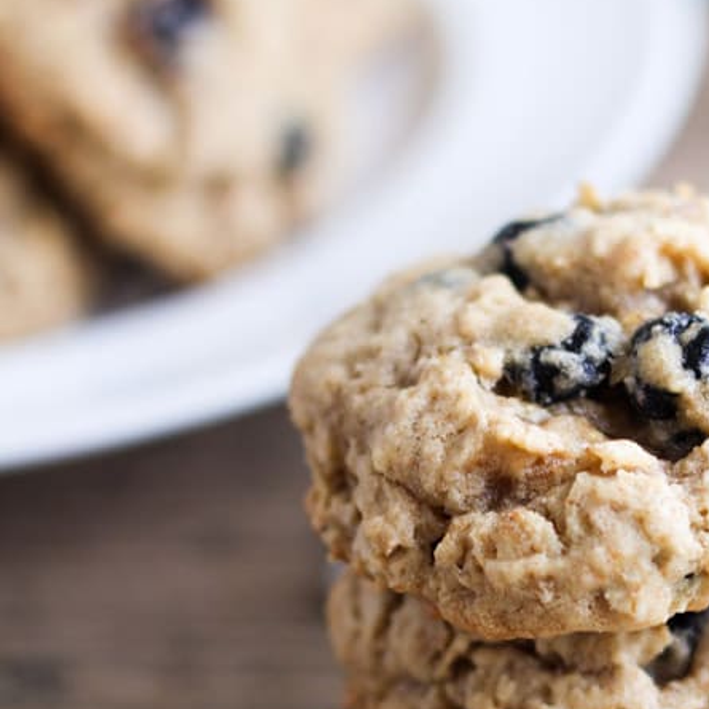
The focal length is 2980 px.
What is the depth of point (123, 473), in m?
0.442
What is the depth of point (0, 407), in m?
0.421
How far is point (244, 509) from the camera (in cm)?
43.4
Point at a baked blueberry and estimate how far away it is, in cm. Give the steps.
Position in the image: (685, 381)
Edge pixels: (665, 313), (700, 442)
Apparent span = √((700 - 665)² + (442 - 313)²) = 134 px
Real span ≈ 1.4 cm
Distance = focal length · real span / apparent span = 2980 · 1.4 / 134 = 31.1 cm
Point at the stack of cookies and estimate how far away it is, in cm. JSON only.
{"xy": [604, 638], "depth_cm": 31.2}
